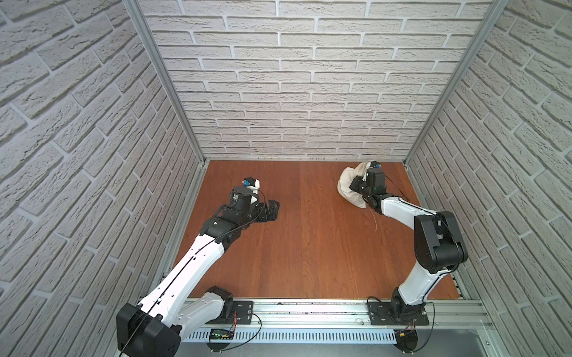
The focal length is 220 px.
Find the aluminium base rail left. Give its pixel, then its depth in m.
(179, 222), 1.037 m
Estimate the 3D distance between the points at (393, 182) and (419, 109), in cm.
37.2
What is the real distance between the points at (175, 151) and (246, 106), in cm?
38.6
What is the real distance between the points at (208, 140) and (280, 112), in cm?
43.5
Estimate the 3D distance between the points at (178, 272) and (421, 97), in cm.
112.8
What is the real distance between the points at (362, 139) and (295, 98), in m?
0.432
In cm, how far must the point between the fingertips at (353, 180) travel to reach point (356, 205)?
12.5
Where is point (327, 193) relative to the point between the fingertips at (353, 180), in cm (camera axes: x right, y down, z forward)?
-10.2, 6.7, 10.0
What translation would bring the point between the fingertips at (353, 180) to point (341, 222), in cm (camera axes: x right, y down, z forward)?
-5.1, 19.2, 0.2
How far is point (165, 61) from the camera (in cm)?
86.4
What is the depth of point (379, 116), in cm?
104.9
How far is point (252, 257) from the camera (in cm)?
88.2
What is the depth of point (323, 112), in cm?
103.6
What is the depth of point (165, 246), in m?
0.935
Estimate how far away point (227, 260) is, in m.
0.873
